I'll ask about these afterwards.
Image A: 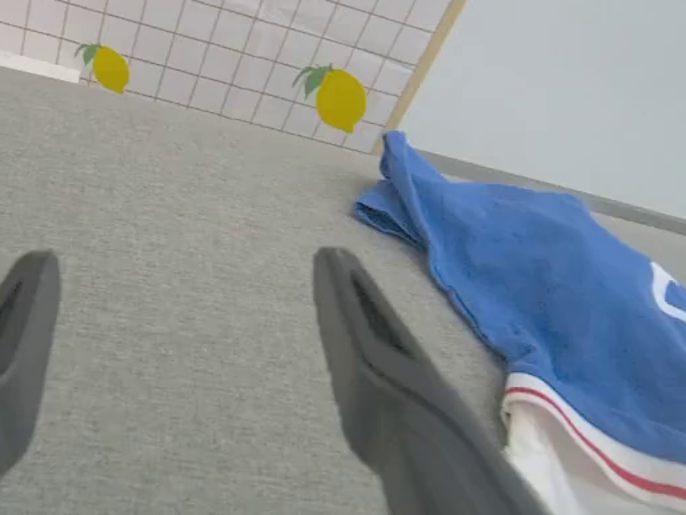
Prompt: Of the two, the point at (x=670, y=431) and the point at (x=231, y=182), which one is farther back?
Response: The point at (x=231, y=182)

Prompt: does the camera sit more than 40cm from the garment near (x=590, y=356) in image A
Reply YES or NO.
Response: NO

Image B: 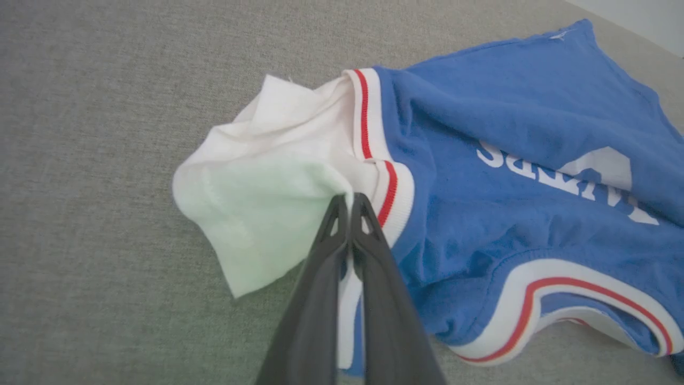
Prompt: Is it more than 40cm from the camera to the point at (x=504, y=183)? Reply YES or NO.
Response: NO

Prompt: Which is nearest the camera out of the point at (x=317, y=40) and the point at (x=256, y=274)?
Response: The point at (x=256, y=274)

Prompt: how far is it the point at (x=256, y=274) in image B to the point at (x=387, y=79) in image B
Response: 12.3cm

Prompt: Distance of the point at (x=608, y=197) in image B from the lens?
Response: 17.6cm

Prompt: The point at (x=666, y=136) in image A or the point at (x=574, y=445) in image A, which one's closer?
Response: The point at (x=574, y=445) in image A

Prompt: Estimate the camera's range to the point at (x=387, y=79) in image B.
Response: 14.8cm

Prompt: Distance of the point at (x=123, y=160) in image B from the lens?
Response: 11.9cm

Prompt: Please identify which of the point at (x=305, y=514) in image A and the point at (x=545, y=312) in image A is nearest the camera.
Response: The point at (x=305, y=514) in image A

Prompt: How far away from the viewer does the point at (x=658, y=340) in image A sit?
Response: 31.6cm

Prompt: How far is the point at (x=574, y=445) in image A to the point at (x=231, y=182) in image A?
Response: 19.3cm

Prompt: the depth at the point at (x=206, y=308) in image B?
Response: 11.1cm

